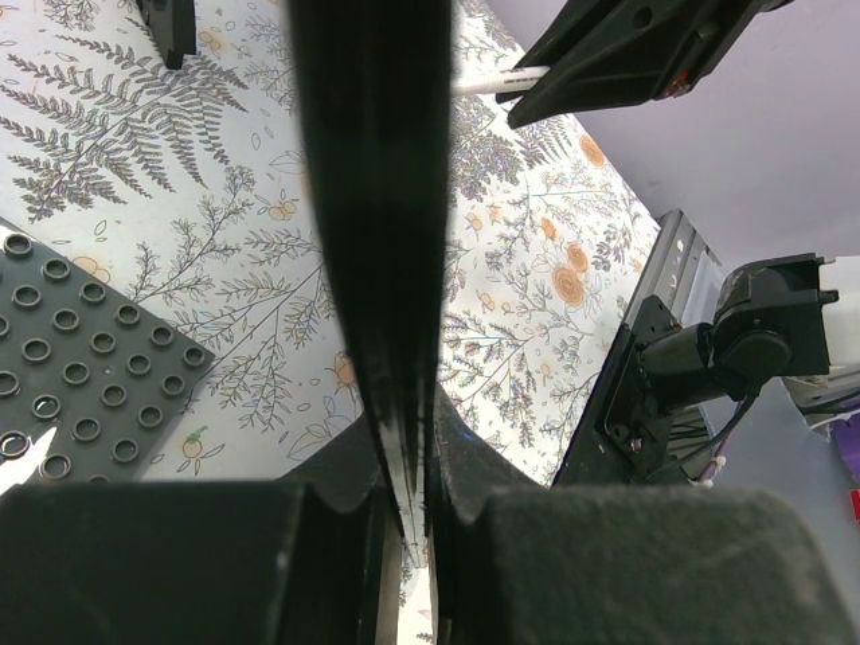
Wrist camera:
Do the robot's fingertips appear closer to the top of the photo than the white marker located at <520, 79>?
no

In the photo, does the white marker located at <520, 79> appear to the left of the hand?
no

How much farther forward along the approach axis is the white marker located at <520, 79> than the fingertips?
~18.5 centimeters

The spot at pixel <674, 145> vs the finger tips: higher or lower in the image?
higher

